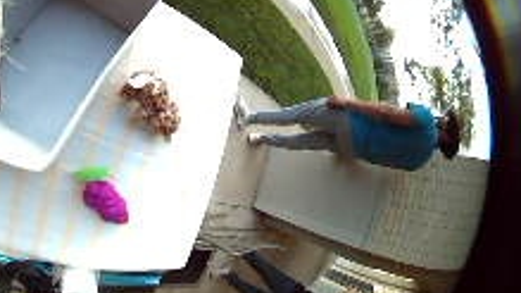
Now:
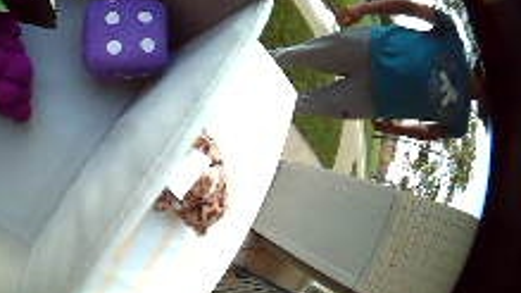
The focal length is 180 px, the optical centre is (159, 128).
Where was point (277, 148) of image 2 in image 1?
[227, 96]
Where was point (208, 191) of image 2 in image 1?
[152, 89]
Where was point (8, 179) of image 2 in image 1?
[45, 107]
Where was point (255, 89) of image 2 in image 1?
[198, 54]
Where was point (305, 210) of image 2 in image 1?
[299, 181]
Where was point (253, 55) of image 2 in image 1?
[193, 33]
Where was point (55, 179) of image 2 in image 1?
[74, 105]
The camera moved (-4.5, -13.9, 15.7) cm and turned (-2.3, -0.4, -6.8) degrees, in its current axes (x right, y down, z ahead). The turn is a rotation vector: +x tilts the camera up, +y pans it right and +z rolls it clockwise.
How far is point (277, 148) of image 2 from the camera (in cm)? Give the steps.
Same point in image 1: (227, 96)
Lens distortion: too large to triangulate
Depth by eye ≈ 36.4 cm
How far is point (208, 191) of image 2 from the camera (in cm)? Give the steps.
Same point in image 1: (152, 89)
Lens distortion: small
Without the rotation = (152, 89) rotated by (2.3, 0.4, 6.8) degrees = (158, 81)
Parallax in y = 81 - 191 = -110 px
Pixels from centre = 81 - 128 = -47 px
Depth = (focal length × move down - pixels from centre × move ahead) / parallax = (180 × (-13.9) - (-47) × 15.7) / (-110) = (-2502 - (-737.9)) / (-110) = -1764.1 / (-110) = 16.0 cm
